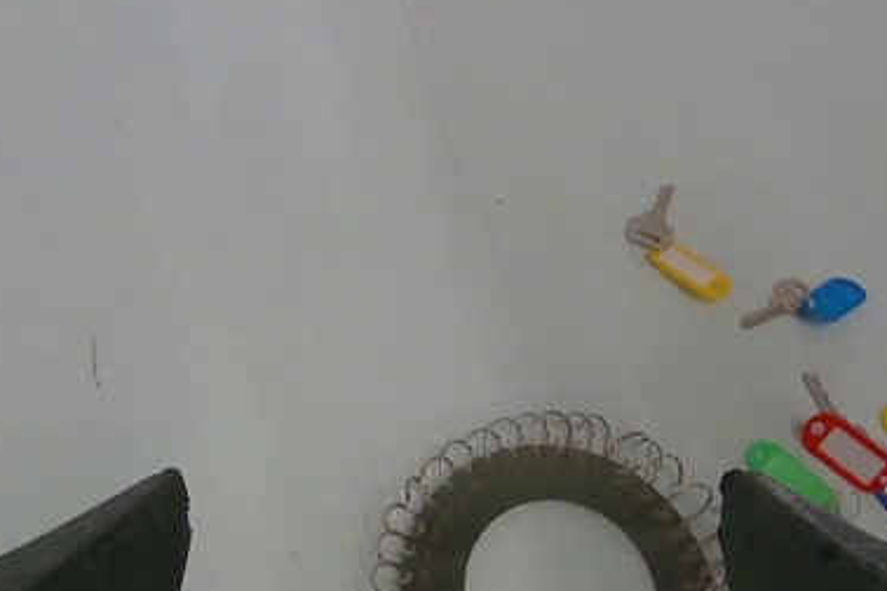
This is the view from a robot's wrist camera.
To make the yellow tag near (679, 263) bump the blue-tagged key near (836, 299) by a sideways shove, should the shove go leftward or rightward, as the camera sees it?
Rightward
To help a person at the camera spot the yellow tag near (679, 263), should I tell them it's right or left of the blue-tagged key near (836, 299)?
Left
